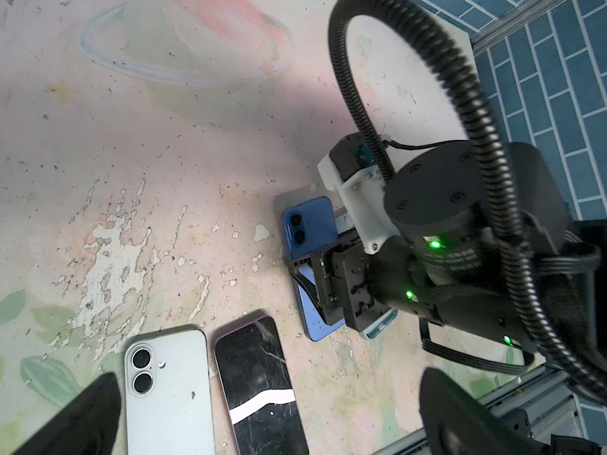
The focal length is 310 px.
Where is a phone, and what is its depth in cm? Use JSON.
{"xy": [251, 362], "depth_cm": 30.6}
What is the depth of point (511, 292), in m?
0.130
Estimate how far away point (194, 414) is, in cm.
27.4
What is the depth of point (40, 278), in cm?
24.6
